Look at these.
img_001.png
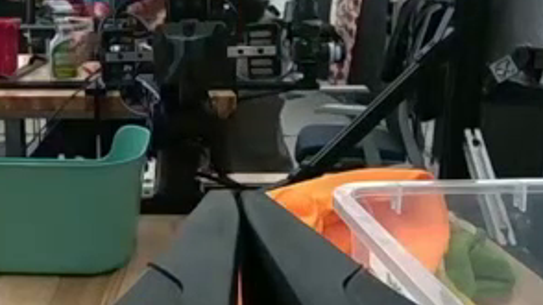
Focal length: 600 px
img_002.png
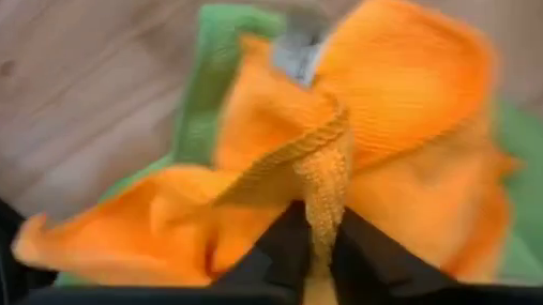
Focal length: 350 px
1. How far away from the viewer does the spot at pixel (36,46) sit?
approx. 16.7 cm
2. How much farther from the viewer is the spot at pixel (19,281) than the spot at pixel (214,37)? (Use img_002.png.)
approx. 3.2 cm
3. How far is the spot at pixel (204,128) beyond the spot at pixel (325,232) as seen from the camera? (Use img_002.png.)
approx. 8.6 cm
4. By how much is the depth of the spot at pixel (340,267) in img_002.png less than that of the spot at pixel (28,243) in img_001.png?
48.2 cm
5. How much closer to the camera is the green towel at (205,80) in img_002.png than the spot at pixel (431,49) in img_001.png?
62.9 cm
